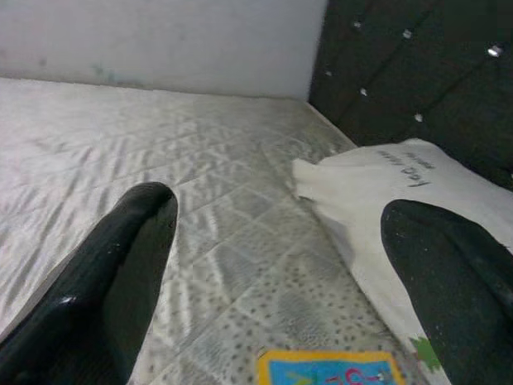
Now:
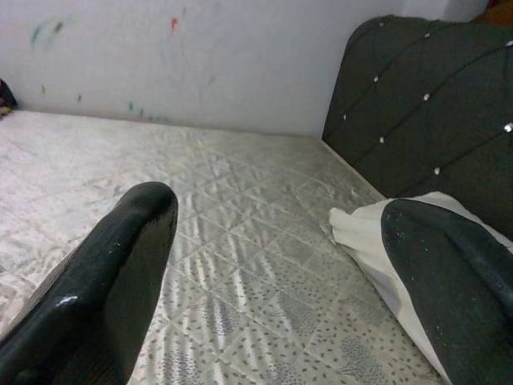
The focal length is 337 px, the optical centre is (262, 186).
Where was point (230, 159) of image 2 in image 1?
[199, 120]
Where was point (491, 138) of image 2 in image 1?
[475, 68]
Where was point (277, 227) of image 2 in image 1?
[234, 182]
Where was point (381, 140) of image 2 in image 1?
[362, 91]
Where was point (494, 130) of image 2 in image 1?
[478, 58]
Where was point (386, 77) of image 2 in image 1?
[367, 19]
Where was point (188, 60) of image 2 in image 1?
[155, 16]
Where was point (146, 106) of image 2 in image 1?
[113, 69]
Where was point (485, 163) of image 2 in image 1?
[468, 99]
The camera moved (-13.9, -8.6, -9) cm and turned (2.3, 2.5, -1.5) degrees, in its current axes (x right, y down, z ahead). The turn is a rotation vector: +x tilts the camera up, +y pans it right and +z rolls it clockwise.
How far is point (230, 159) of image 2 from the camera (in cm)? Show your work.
Same point in image 1: (199, 120)
Lens distortion: small
Without the rotation = (199, 120) rotated by (-2.3, -2.5, 1.5) degrees = (186, 132)
Disparity in x = 186 − 230 = -44 px
Pixels from centre = 186 − 262 = -76 px
Depth = (focal length × move right − pixels from centre × move ahead) / disparity = (337 × (-13.9) − (-76) × (-9)) / (-44) = (-4684.3 − 684) / (-44) = -5368.3 / (-44) = 122.0 cm
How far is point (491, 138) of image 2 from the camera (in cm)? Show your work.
Same point in image 1: (475, 68)
Lens distortion: small
Without the rotation = (475, 68) rotated by (-2.3, -2.5, 1.5) degrees = (455, 91)
Disparity in y = 91 − 138 = -47 px
Pixels from centre = 91 − 186 = -95 px
Depth = (focal length × move down − pixels from centre × move ahead) / disparity = (337 × (-8.6) − (-95) × (-9)) / (-47) = (-2898.2 − 855) / (-47) = -3753.2 / (-47) = 79.9 cm
